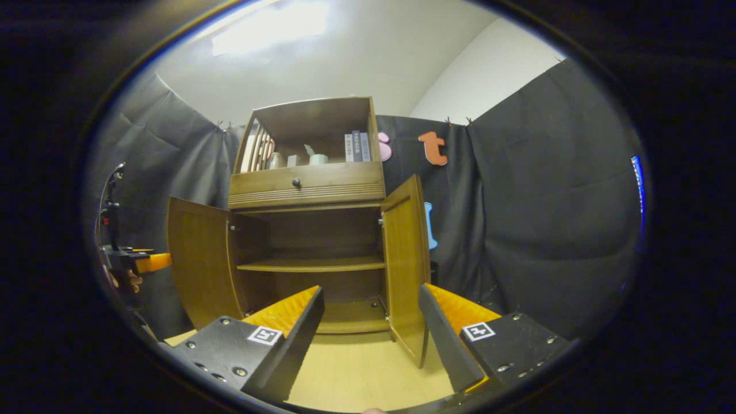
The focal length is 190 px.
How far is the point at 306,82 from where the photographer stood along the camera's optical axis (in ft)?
5.152

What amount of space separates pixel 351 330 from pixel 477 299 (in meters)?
0.914

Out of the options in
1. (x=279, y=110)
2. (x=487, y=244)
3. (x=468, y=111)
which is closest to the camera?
(x=279, y=110)

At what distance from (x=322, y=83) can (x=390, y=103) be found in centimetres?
108.1

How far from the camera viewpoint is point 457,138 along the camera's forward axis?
3.782ft

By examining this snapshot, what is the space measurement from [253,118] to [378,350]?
1216 millimetres

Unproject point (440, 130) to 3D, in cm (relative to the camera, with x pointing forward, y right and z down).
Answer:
(116.1, 52.0, -67.4)

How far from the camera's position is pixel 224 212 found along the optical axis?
0.473 metres

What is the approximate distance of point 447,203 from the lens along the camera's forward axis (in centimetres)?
104.6

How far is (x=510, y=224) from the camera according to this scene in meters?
0.826

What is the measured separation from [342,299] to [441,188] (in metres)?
0.908

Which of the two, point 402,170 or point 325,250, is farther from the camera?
point 402,170

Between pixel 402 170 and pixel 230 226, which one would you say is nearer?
pixel 230 226

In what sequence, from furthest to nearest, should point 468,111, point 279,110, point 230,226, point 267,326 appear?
1. point 468,111
2. point 279,110
3. point 230,226
4. point 267,326

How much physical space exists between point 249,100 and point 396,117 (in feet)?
6.507

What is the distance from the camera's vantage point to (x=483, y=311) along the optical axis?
8.9 cm

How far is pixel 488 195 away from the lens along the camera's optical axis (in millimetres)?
1001

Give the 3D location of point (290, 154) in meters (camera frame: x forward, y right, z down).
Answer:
(0.943, -0.452, -0.367)

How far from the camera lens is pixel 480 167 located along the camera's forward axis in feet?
3.522

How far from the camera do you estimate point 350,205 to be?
1.892 feet

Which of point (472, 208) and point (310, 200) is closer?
point (310, 200)

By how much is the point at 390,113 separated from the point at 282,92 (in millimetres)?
1658

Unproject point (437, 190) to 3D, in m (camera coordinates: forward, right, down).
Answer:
(1.055, 0.416, -0.147)
